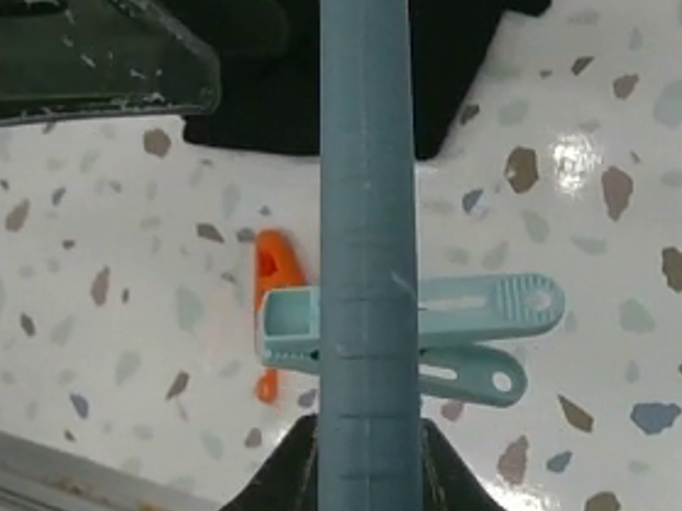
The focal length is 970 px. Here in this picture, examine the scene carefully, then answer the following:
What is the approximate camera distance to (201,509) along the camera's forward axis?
0.462 metres

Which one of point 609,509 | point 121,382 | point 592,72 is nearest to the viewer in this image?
point 609,509

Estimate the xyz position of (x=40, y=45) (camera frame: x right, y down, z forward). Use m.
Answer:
(-0.062, -0.043, 0.203)

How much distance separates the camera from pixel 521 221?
0.396 m

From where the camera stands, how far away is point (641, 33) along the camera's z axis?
0.380 metres

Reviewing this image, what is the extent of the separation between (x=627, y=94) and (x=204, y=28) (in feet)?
0.580

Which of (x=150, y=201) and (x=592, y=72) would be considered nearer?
(x=592, y=72)

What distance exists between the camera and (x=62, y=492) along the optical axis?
50.8 centimetres

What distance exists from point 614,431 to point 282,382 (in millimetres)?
155

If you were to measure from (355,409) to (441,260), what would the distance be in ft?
1.043

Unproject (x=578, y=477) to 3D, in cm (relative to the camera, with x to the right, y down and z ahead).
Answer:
(9.4, 8.8, 37.3)

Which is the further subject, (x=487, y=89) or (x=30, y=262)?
(x=30, y=262)

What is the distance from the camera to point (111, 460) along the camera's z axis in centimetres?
49.1

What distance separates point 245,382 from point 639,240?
0.193m

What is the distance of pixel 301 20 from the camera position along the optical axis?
0.434 m

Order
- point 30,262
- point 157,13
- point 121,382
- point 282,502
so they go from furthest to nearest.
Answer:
point 30,262, point 121,382, point 157,13, point 282,502

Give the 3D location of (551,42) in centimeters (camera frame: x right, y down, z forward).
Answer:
(8.7, -8.7, 39.9)

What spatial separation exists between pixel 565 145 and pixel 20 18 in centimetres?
24.5

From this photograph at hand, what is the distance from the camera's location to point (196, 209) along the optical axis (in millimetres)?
480

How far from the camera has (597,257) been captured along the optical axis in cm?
37.9

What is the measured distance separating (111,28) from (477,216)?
9.11 inches

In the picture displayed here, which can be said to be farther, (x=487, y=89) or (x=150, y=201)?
(x=150, y=201)

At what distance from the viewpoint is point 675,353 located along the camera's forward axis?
14.17 inches
